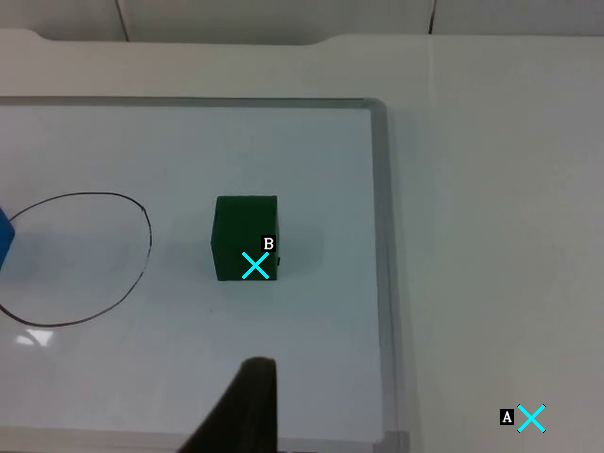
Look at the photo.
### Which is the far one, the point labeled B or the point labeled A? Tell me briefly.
The point labeled B, by depth.

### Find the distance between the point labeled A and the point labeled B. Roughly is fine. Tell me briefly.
Somewhere around 23 cm.

